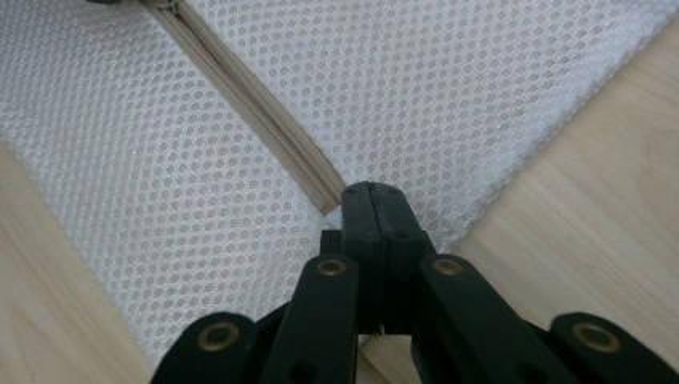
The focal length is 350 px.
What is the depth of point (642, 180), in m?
0.108
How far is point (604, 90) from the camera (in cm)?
11.5
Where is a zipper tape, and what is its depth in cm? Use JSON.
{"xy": [325, 192], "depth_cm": 10.2}
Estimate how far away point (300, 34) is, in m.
0.129
